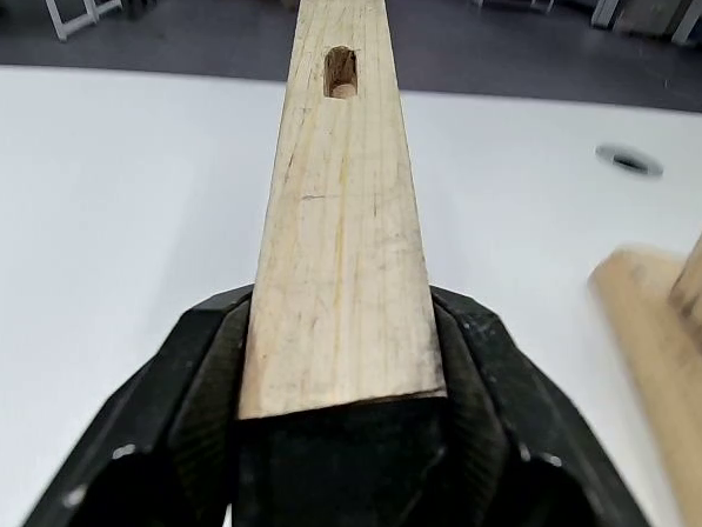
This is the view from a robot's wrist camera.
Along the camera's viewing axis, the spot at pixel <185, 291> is 7.1 inches out.
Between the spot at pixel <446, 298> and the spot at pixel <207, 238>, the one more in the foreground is the spot at pixel <446, 298>.
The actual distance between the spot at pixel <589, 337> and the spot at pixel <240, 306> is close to 7.5 inches.
